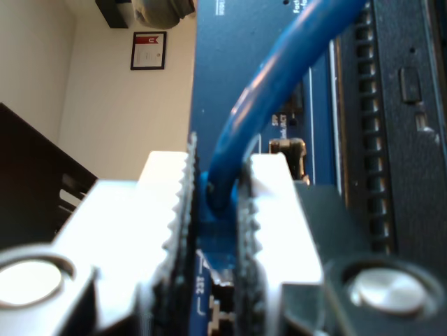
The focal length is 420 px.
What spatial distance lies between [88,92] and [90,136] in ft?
1.916

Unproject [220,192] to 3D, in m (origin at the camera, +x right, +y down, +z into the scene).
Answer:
(-0.002, 0.007, 0.105)

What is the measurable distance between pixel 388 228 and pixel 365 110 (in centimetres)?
3.8

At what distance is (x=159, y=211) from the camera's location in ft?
0.271

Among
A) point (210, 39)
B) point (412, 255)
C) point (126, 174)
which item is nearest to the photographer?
point (412, 255)

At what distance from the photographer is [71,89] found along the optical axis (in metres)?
4.541

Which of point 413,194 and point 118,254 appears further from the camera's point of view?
point 413,194

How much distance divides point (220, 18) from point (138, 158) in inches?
162.00

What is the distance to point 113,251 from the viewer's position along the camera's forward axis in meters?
0.070

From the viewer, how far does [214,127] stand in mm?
151

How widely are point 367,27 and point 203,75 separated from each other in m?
0.059

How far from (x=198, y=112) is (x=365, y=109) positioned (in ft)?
0.187

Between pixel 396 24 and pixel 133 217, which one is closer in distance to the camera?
pixel 133 217

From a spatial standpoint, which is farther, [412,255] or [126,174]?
[126,174]

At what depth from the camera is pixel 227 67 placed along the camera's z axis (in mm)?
160

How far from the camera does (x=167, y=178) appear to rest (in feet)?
0.313

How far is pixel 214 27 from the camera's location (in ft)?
0.547

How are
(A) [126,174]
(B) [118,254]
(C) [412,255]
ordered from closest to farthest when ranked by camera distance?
(B) [118,254], (C) [412,255], (A) [126,174]

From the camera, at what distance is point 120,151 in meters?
4.211

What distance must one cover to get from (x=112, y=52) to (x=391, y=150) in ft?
16.968

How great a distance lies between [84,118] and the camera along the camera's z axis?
4363mm

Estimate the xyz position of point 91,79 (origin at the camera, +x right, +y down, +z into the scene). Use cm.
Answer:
(-149.7, -94.5, 466.2)

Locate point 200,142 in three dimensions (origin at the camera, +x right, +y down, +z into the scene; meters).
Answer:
(-0.010, -0.008, 0.149)
